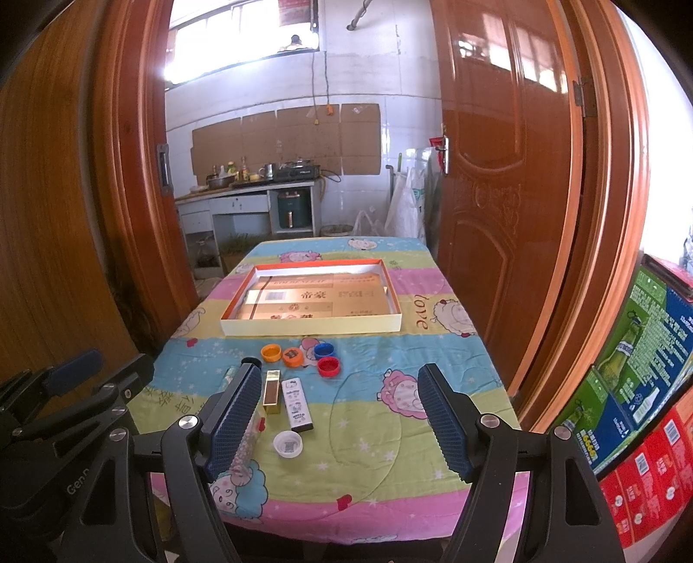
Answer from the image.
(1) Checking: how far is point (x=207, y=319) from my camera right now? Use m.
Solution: 0.472 metres
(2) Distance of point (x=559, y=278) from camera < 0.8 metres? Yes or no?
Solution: Yes
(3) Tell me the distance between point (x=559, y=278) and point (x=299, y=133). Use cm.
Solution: 223.9 centimetres
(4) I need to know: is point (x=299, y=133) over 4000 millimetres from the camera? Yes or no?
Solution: No
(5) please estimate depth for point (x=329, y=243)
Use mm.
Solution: 823 millimetres
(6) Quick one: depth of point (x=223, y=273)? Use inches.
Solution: 83.7 inches
